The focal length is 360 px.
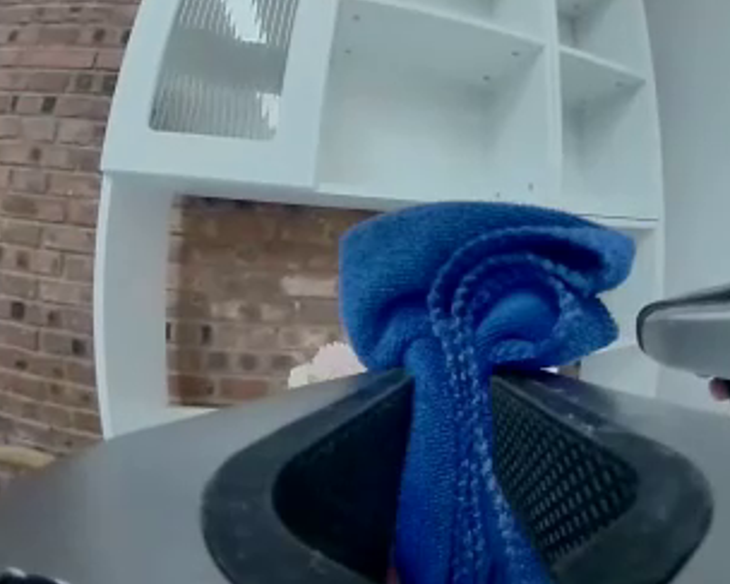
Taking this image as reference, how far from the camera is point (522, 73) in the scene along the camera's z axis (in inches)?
22.58

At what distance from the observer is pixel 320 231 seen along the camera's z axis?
79.3cm

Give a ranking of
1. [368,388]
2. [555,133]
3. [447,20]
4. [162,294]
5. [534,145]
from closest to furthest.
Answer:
[368,388] → [447,20] → [555,133] → [534,145] → [162,294]

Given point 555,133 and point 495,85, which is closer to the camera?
point 555,133

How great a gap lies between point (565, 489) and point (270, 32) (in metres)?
0.57

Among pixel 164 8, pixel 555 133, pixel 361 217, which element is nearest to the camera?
pixel 164 8

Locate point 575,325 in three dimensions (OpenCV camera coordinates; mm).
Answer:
(64, 13, 102)

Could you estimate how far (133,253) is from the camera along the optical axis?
0.55 meters

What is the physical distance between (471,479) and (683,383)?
0.78 meters

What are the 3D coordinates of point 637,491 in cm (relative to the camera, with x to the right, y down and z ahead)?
(4.3, 3.7, 5.0)

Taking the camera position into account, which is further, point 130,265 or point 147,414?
point 147,414

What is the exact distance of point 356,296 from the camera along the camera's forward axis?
0.397ft

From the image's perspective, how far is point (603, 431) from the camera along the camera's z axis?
66 mm

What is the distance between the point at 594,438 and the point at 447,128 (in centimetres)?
77.2

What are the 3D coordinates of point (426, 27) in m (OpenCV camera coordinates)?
(0.090, -0.444, 0.500)

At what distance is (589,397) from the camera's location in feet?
0.27

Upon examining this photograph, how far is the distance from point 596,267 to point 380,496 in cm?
9.8

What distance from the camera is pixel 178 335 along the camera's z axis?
788 millimetres

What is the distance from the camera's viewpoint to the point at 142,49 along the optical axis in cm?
40.7

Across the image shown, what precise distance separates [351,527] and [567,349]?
81mm

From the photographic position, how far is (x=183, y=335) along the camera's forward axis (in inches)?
31.07

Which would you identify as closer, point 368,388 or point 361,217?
point 368,388

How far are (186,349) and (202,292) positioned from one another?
13.2cm
